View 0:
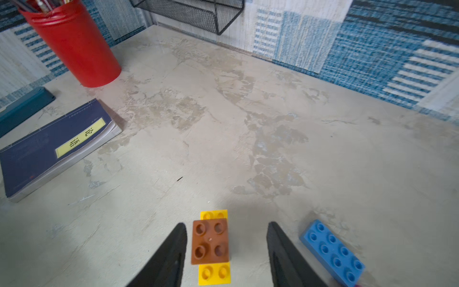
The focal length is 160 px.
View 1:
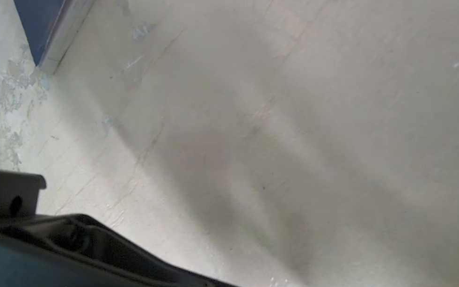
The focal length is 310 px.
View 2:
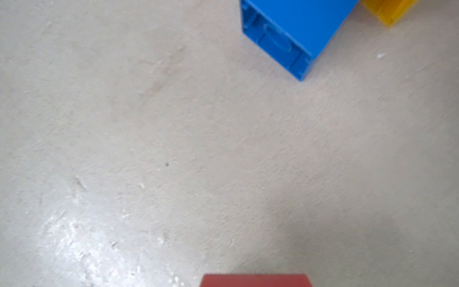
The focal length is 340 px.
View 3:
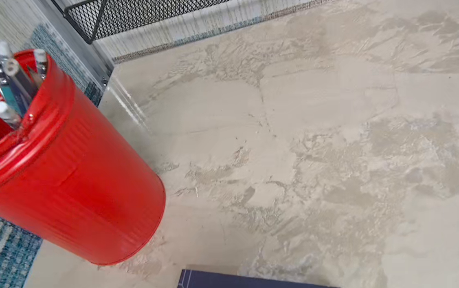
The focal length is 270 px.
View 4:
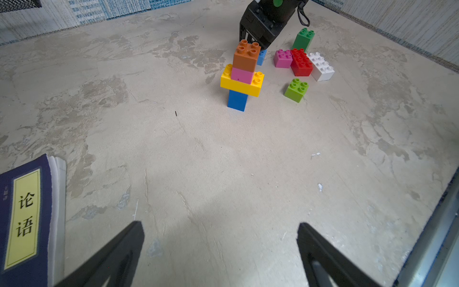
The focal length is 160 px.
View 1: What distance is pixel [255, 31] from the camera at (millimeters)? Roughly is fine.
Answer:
186
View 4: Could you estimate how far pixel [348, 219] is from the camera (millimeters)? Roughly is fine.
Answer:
202
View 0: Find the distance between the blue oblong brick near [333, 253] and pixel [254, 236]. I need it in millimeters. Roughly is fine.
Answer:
95
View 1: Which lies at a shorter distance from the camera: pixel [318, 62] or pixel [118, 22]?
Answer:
pixel [318, 62]
